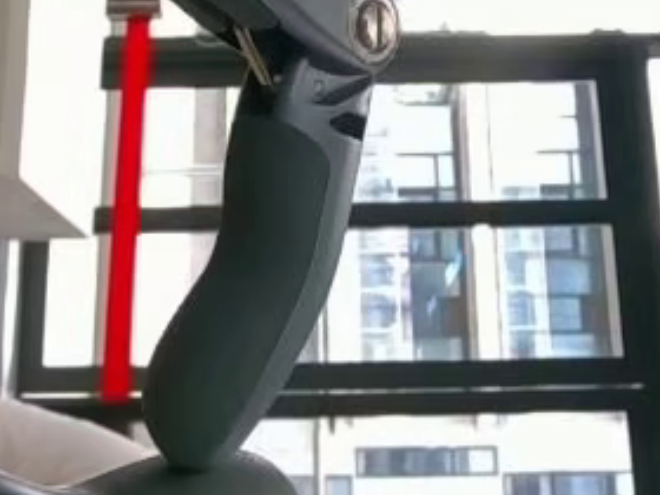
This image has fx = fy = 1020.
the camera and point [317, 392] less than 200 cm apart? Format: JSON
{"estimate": false}
